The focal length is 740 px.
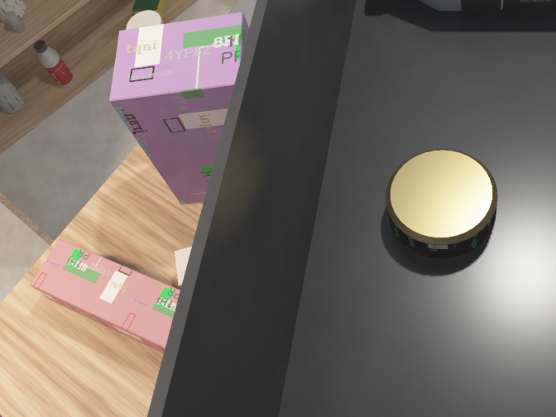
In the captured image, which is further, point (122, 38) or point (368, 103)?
point (368, 103)

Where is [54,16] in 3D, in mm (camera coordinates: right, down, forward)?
(-531, -455, 1751)

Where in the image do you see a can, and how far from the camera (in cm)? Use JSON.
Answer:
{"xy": [442, 203], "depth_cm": 57.1}

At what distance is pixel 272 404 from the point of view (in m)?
0.539

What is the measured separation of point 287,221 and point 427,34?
0.265 m

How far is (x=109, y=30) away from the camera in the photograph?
1997mm

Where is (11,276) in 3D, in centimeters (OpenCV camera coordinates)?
(-61.9, 15.8, 170.9)

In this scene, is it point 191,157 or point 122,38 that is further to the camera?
point 191,157

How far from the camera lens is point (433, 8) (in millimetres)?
706

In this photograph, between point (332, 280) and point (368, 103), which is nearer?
point (332, 280)

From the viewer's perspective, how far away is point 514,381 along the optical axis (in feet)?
1.746

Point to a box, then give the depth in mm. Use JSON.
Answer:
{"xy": [179, 94], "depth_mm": 523}

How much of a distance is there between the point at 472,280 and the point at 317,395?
0.148 meters

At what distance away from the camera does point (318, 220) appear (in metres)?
0.627

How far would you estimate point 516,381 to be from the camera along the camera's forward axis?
1.745 feet

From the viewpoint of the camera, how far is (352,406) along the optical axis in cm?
54.8

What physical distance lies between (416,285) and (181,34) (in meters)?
0.263

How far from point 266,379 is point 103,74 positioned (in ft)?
5.149

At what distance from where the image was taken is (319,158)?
62.7 centimetres
